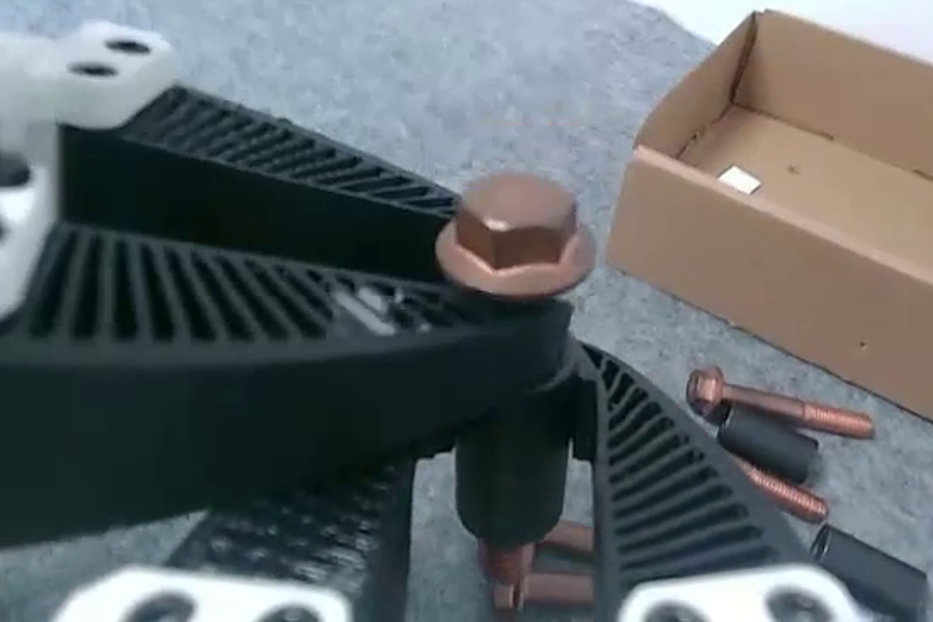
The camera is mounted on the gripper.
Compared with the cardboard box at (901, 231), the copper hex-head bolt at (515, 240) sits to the left in the photo.
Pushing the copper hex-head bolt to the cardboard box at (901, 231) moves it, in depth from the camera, farther
